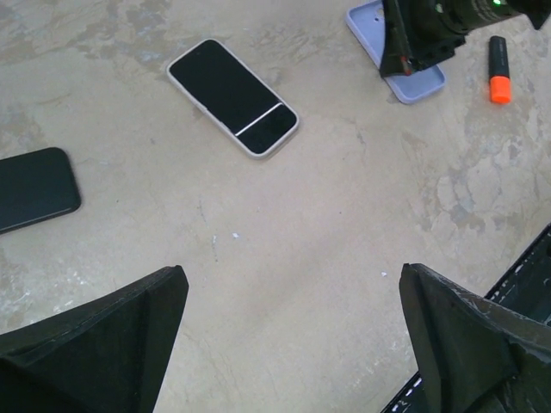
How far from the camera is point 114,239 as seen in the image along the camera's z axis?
381mm

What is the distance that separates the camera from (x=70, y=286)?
0.36 metres

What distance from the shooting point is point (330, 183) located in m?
0.42

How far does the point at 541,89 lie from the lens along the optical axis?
487 millimetres

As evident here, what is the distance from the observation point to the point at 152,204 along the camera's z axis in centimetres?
39.4

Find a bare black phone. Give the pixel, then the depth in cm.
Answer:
[3, 196], 37.8 cm

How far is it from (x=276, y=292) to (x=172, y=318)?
0.25 metres

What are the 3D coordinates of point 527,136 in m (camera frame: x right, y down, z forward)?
(0.338, -0.095, 0.463)

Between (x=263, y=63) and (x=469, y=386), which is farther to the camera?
(x=263, y=63)

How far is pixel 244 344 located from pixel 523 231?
1.161ft

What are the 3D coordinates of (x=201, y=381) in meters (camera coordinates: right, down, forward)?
(-0.068, 0.163, 0.351)

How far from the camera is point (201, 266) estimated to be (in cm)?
38.0

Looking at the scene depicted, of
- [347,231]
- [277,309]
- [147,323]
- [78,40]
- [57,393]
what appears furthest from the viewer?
[78,40]

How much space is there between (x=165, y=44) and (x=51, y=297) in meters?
0.30

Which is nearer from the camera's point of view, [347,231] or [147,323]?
[147,323]

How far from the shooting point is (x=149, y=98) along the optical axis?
1.403ft

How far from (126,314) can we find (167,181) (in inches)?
12.28

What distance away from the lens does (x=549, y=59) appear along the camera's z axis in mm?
504
